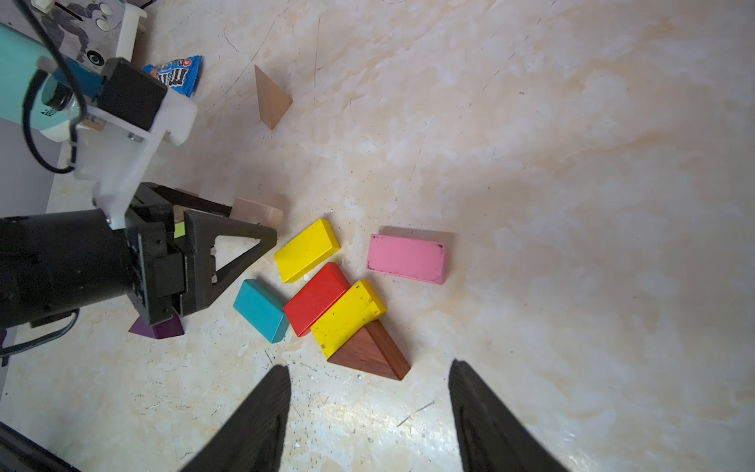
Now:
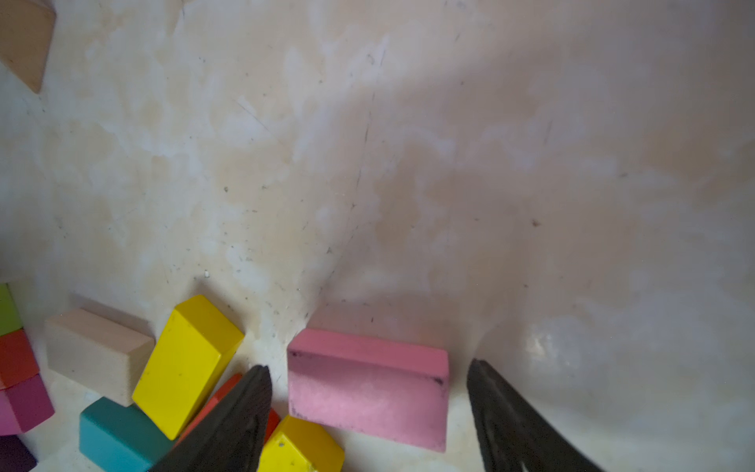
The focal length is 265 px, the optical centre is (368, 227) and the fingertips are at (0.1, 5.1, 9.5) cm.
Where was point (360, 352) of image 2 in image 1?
[405, 237]
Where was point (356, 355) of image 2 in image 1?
[403, 237]
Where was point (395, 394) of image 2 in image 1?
[419, 253]
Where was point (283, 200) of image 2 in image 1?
[378, 177]
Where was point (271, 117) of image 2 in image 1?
[379, 142]
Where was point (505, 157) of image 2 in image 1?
[477, 160]
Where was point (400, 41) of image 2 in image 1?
[438, 117]
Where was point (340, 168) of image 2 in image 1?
[407, 164]
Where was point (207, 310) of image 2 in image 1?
[328, 225]
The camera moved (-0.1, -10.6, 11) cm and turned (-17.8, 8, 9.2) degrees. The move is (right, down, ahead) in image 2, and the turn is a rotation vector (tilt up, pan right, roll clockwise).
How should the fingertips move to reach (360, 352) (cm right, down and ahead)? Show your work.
In image 1: (405, 237)
Lens distortion: small
Corrected for the turn = (405, 237) rotated by (17.8, -8, -9.2) degrees = (363, 150)
Shift in y = 150 - 352 = -202 px
Pixels from centre = 150 - 227 = -77 px
Depth = (focal length * move down - pixels from centre * move ahead) / shift = (265 * (-10.6) - (-77) * 11) / (-202) = (-2809 - (-847)) / (-202) = -1962 / (-202) = 9.7 cm
Right of the camera: about -0.3 cm
Down from the camera: about 4.3 cm
From the fingertips = (right, down, depth) - fingertips = (-0.3, 4.3, 9.7) - (0.1, 5.1, 9.5) = (-0.4, -0.8, 0.2) cm
If I closed now, would that point be between the fingertips? maybe
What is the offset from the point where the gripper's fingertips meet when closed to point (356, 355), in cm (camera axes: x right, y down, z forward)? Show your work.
In image 1: (403, 237)
Lens distortion: small
Corrected for the turn = (403, 237) rotated by (17.8, -8, -9.2) degrees = (361, 150)
Shift in y = 150 - 355 = -205 px
Pixels from centre = 150 - 227 = -77 px
Depth = (focal length * move down - pixels from centre * move ahead) / shift = (265 * (-10.6) - (-77) * 11) / (-205) = (-2809 - (-847)) / (-205) = -1962 / (-205) = 9.6 cm
Right of the camera: about -0.4 cm
Down from the camera: about 4.3 cm
From the fingertips = (right, down, depth) - fingertips = (-0.4, 4.3, 9.6) - (0.1, 5.1, 9.5) = (-0.5, -0.8, 0.1) cm
If I closed now, would that point be between the fingertips? yes
